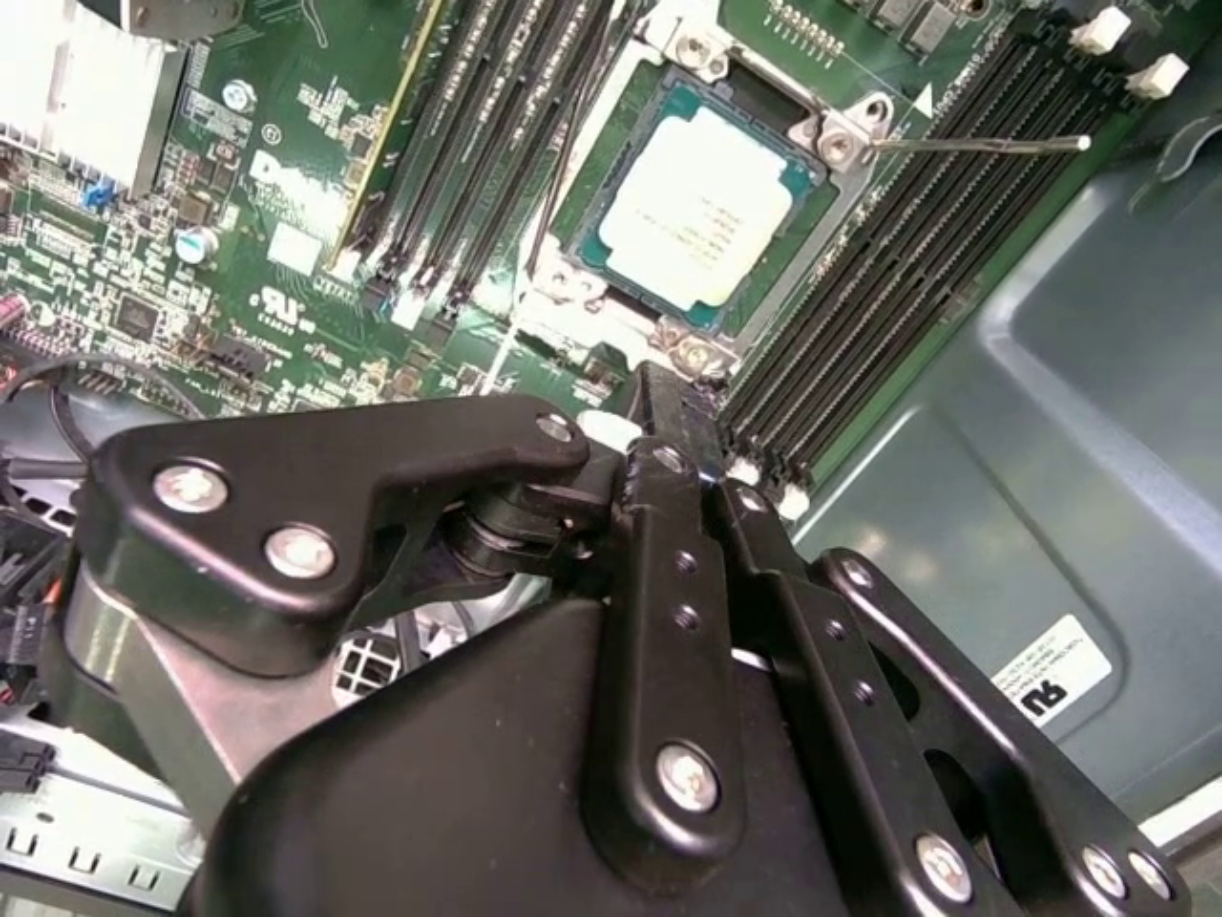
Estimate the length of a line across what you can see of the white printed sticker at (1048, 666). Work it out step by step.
Actual size ≈ 1.4 cm
Opposite edges: (1031, 646), (1076, 700)
Apparent size = √((1076 - 1031)² + (700 - 646)²) = 70 px
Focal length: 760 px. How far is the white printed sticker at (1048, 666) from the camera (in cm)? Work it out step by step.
Distance from the camera = focal length × actual size / apparent size = 760 × 1.4 / 70 = 15.2 cm
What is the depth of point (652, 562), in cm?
9.2
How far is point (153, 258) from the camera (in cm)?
22.2
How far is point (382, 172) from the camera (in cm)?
19.1
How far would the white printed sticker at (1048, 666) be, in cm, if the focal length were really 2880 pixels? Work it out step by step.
Distance from the camera = focal length × actual size / apparent size = 2880 × 1.4 / 70 = 57.6 cm
